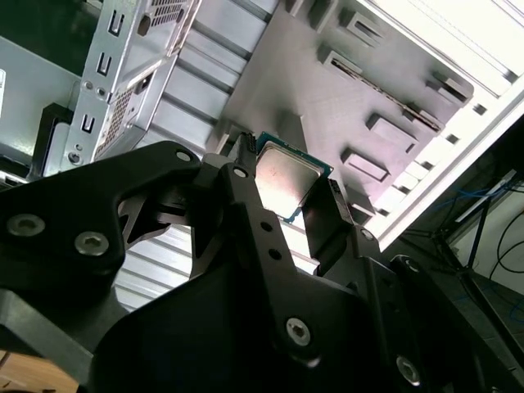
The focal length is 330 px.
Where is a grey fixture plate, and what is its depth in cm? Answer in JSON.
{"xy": [284, 81], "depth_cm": 33.3}
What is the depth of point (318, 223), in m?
0.145
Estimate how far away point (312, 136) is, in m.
0.364
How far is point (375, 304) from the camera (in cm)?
8.1
